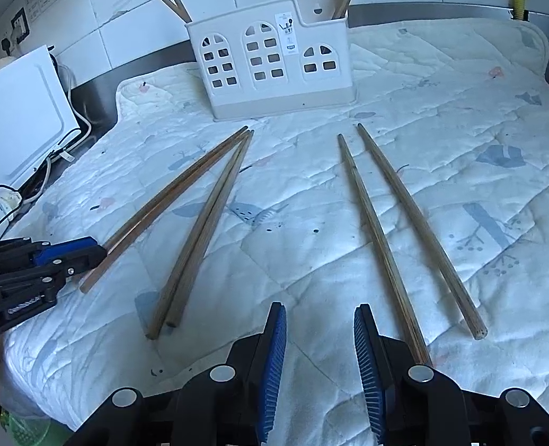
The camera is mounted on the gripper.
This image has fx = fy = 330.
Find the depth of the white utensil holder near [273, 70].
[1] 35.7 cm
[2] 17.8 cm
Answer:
[1] 35.7 cm
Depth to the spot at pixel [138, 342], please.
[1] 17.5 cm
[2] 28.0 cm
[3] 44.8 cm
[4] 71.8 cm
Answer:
[1] 17.5 cm
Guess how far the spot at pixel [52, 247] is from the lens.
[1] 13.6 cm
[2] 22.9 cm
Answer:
[2] 22.9 cm
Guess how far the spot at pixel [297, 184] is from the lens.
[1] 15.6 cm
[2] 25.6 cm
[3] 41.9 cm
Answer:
[2] 25.6 cm
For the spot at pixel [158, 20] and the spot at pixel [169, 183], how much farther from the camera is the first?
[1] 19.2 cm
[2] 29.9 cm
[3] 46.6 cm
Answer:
[1] 19.2 cm
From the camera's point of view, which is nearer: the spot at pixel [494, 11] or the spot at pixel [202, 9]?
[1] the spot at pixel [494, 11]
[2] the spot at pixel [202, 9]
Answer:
[1] the spot at pixel [494, 11]
